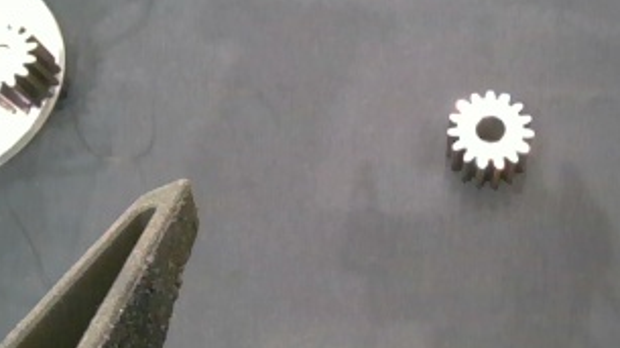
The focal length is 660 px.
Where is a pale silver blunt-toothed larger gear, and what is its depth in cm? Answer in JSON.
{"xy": [490, 131], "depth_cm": 33.2}
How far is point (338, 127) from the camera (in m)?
0.357
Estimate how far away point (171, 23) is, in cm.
38.2
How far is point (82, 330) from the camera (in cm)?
9.3
